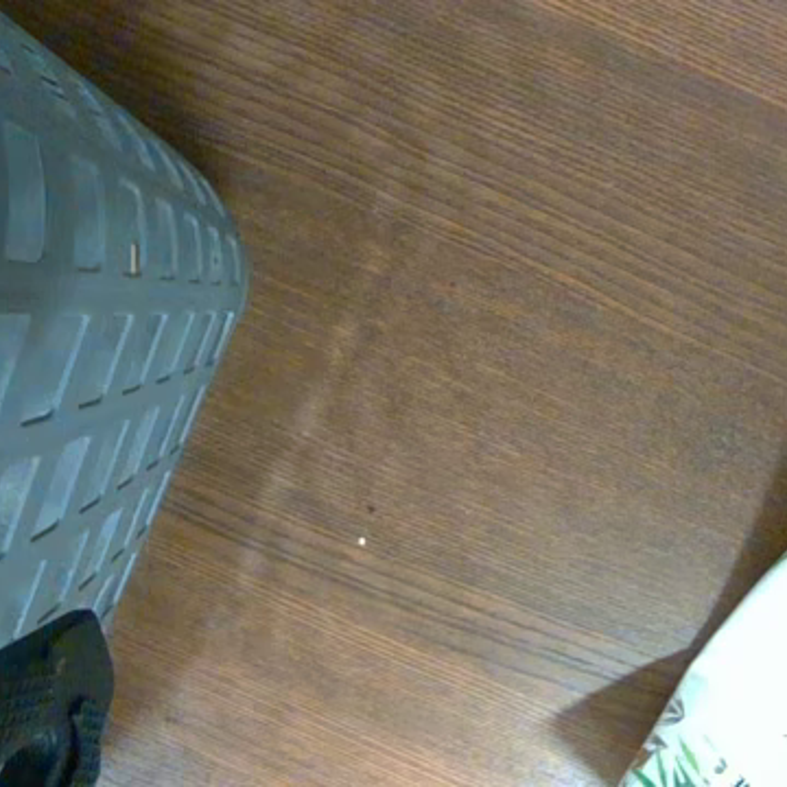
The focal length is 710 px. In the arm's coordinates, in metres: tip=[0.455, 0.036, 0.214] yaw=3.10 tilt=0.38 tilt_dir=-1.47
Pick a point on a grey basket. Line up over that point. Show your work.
Grey basket: at (5, 261)
Where the gripper would land: (491, 432)
Gap right in the image ~ -0.081 m
Gap up in the image ~ 0.055 m
Image right, in the arm's axes = (cos(yaw), sin(yaw)) = (cos(3.10), sin(3.10)) = (-0.999, 0.042)
Image up, in the arm's axes = (-sin(yaw), cos(yaw)) = (-0.042, -0.999)
Move = gap right * image right + gap up * image up = -0.081 * (-0.999, 0.042) + 0.055 * (-0.042, -0.999) = (0.079, -0.058) m
Target = tip + move = (0.455, 0.036) + (0.079, -0.058) = (0.534, -0.022) m
Length of the move = sqrt(0.079**2 + (-0.058)**2) = 0.098 m
Lined up already (within 0.02 m)? 0.098 >= 0.02, so no
